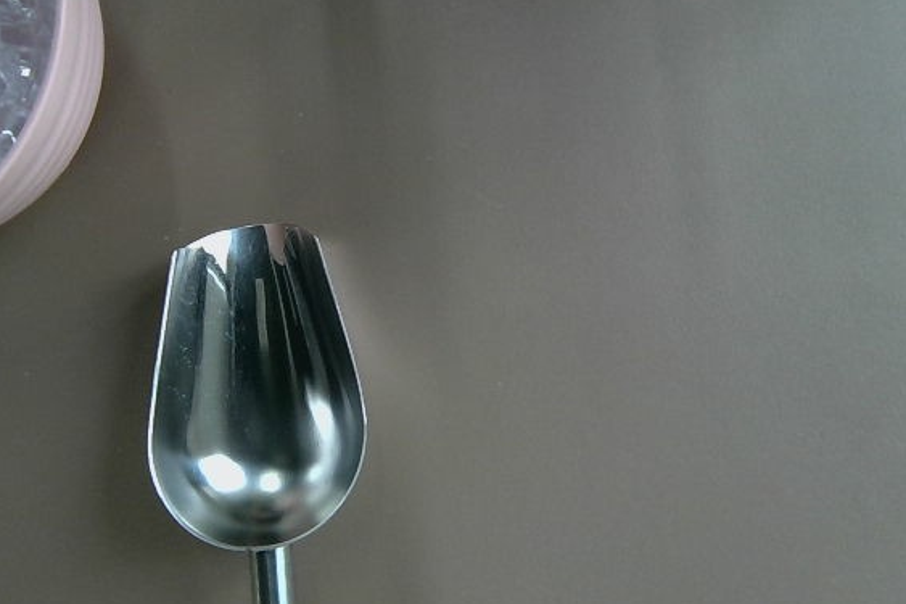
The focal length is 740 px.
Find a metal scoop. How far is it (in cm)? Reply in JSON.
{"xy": [256, 434], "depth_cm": 34.3}
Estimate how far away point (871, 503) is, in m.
0.34
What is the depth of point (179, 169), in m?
0.37
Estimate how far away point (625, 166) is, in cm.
34.6
